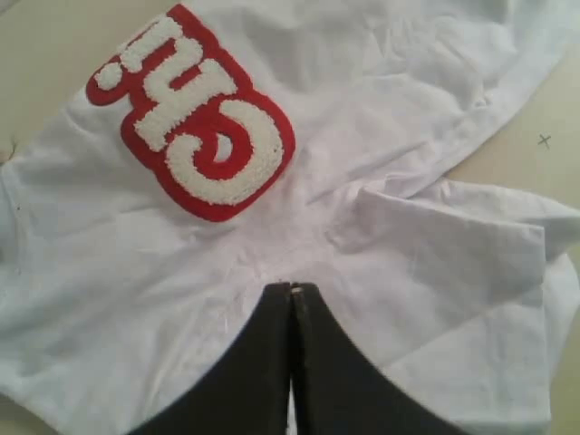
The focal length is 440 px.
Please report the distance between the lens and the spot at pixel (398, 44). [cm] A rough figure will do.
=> 29 cm
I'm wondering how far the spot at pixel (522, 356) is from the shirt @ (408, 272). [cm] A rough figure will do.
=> 7 cm
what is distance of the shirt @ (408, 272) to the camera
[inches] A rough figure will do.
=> 10 in
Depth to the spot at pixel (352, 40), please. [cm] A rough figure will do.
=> 29 cm
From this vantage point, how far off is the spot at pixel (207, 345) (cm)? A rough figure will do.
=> 26 cm
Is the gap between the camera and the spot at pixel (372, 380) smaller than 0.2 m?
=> yes
